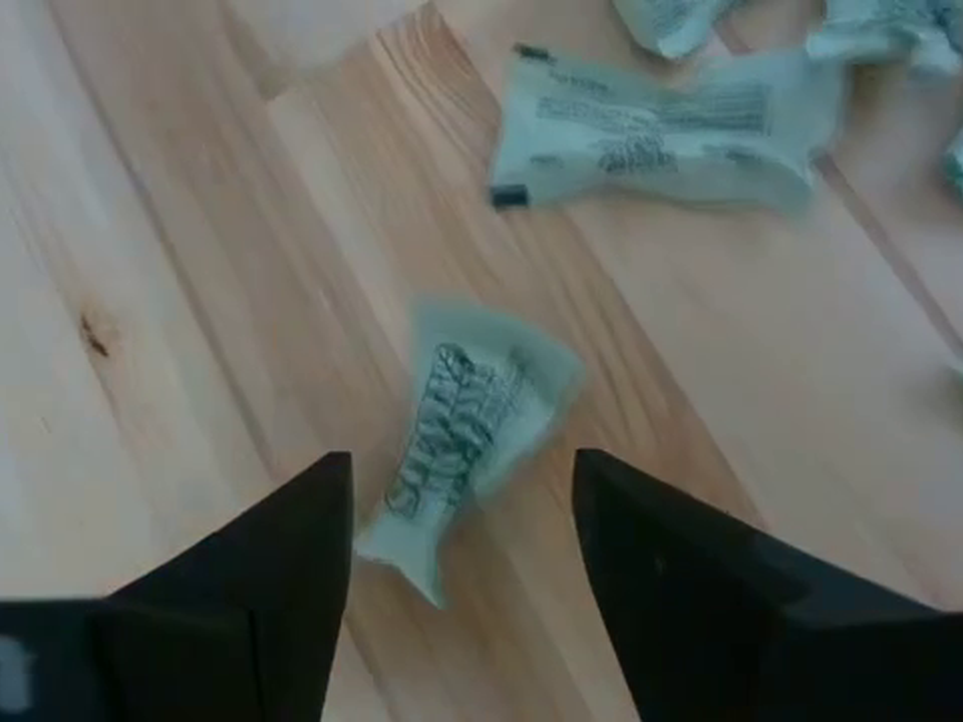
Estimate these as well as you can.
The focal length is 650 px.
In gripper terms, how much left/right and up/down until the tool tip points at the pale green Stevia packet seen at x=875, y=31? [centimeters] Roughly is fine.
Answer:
7 right; 7 up
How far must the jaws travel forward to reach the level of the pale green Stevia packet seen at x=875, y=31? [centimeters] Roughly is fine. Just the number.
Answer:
3
